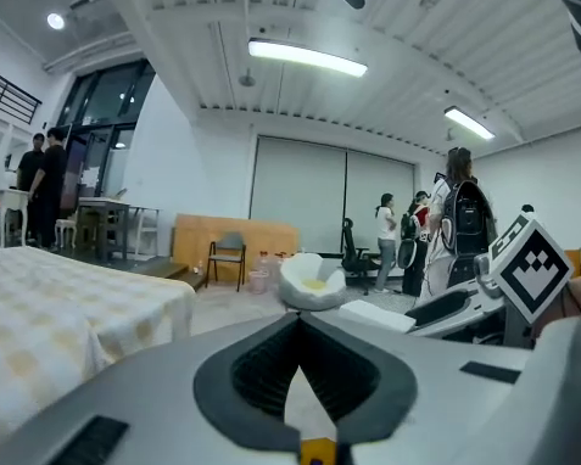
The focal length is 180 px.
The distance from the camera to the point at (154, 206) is 2.7 m.
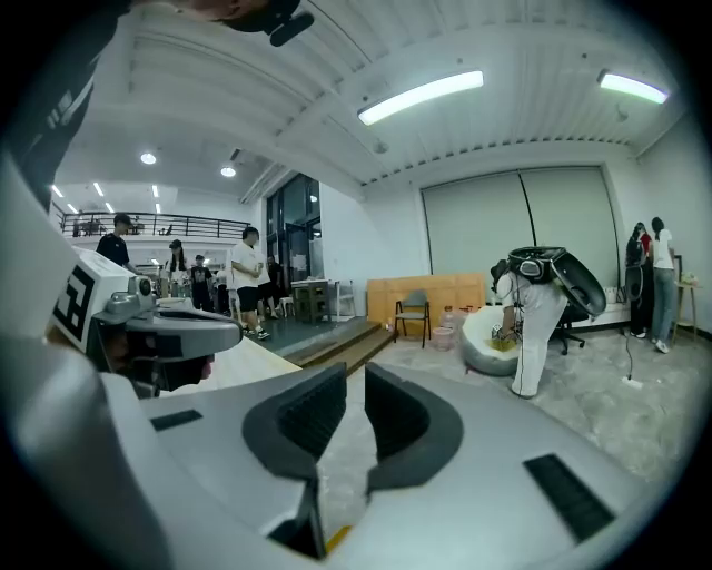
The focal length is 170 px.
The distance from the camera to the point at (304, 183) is 4.9 m.
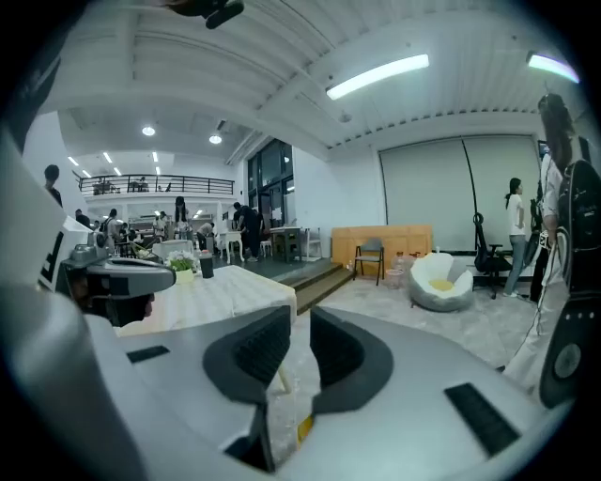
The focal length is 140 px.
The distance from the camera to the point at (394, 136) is 2.1 m.
